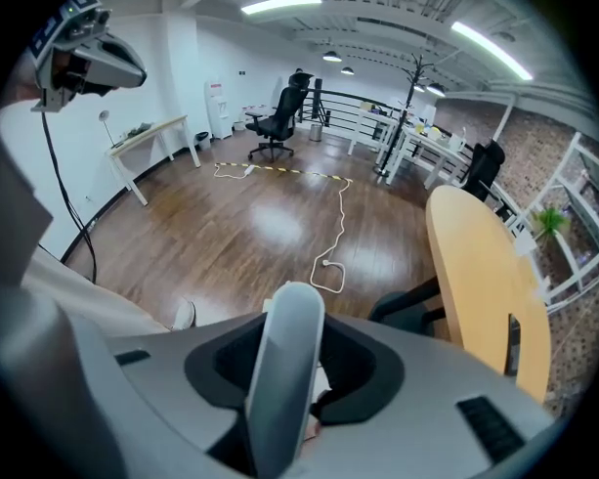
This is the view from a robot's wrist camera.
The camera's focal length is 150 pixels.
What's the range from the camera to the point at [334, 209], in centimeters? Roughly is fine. 136 centimeters
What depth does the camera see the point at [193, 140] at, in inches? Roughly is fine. 79 inches
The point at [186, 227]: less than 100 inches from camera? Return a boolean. true
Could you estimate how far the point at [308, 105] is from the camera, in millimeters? 2829 millimeters
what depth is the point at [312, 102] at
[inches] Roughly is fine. 114 inches
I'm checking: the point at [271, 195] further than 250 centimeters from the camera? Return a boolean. false
